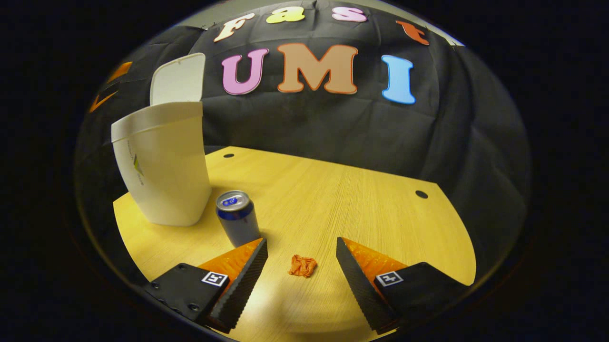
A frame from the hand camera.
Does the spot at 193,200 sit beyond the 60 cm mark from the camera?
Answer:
no
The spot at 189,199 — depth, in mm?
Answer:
256
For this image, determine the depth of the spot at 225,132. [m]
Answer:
0.796
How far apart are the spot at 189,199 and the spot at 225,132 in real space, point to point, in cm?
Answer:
70.2
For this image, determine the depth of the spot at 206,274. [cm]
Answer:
6.8
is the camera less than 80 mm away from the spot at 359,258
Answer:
no
